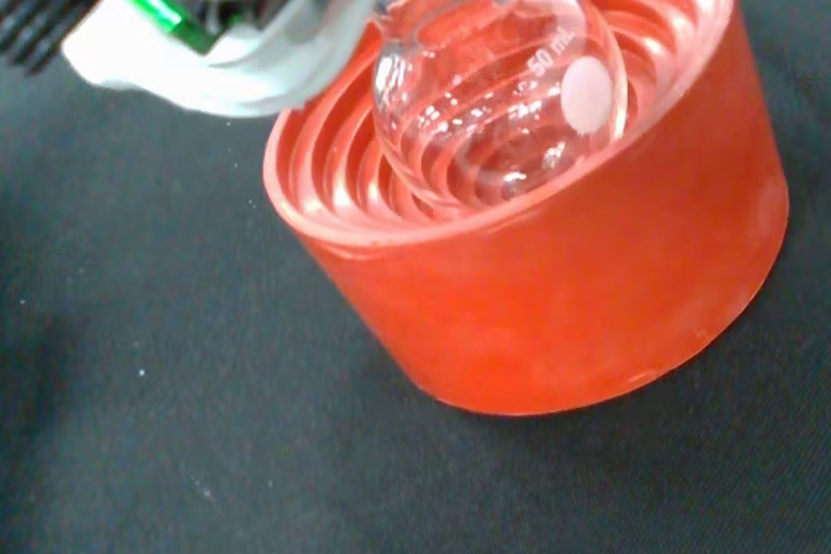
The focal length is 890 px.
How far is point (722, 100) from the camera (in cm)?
14.5
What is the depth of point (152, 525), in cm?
19.8
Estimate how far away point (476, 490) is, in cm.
16.9
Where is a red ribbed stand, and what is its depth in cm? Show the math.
Location: (547, 300)
Endpoints: (341, 288), (758, 82)
Apparent span = sqrt((758 - 341)**2 + (288 - 82)**2) = 465 px
Physical span ~ 8.3 cm
Distance from the camera = focal length * physical span / apparent span = 890 * 8.3 / 465 = 15.9 cm
